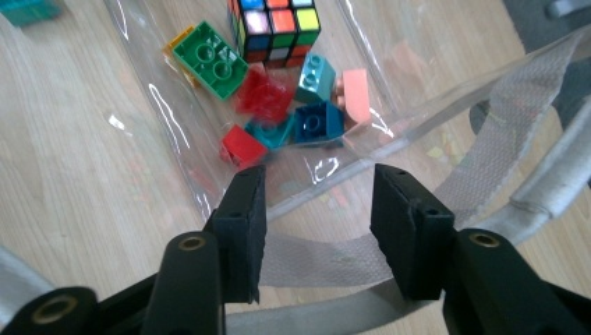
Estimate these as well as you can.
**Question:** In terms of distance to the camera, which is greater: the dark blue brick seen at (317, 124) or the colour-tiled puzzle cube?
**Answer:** The dark blue brick is more distant.

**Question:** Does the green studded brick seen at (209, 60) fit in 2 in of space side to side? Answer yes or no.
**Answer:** yes

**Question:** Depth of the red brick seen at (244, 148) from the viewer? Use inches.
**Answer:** Approximately 9 in.

